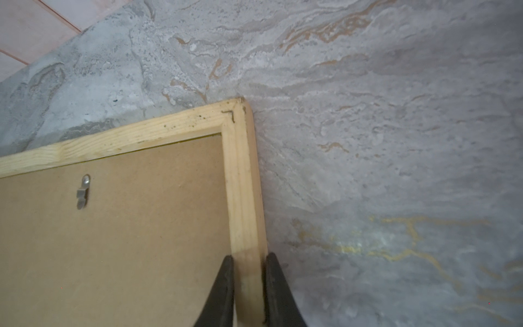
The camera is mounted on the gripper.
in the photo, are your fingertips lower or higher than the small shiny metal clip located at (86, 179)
The fingertips are lower in the photo.
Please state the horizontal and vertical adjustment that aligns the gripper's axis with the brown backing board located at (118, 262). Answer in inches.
It's 3.5 inches left and 1.1 inches down.
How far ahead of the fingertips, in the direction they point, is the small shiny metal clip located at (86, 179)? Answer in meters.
That'd be 0.061 meters.
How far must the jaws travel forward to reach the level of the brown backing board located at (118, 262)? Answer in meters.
It's 0.022 meters.
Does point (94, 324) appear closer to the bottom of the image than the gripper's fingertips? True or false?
True.
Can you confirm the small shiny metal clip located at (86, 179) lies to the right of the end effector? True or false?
false
